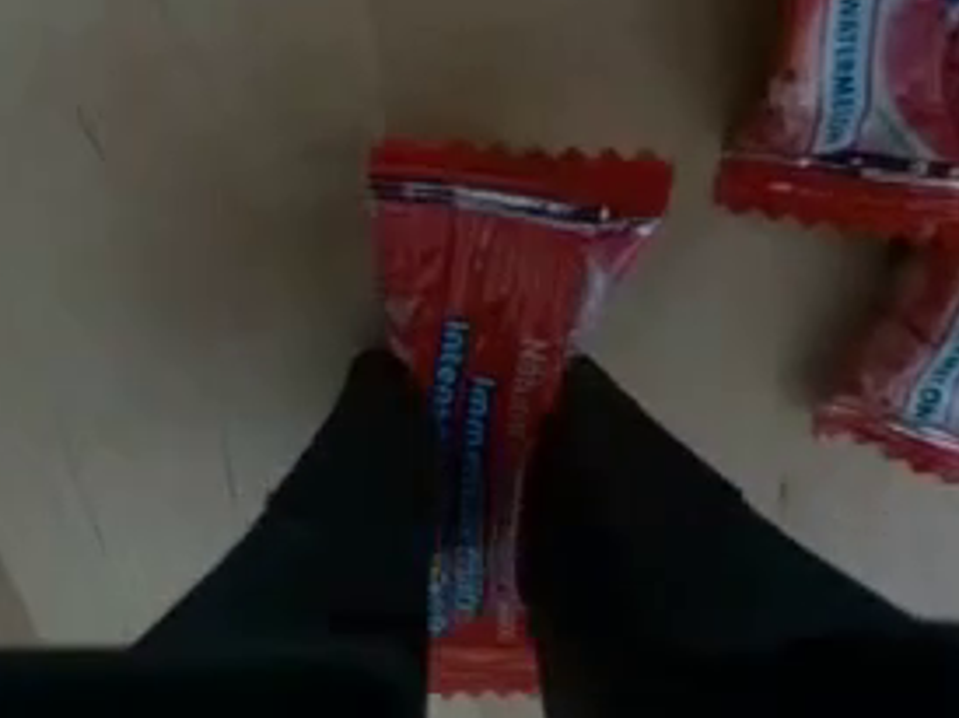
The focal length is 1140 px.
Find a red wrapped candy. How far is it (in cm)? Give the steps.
Position in the image: (512, 362)
Opposite edges: (519, 148), (519, 695)
Apparent size = 695 - 148 = 547 px
True size ~ 4.5 cm
Distance from the camera = focal length * true size / apparent size = 1140 * 4.5 / 547 = 9.4 cm
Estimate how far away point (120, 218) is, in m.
0.101
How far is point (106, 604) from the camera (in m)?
0.117
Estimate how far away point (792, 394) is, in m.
0.114
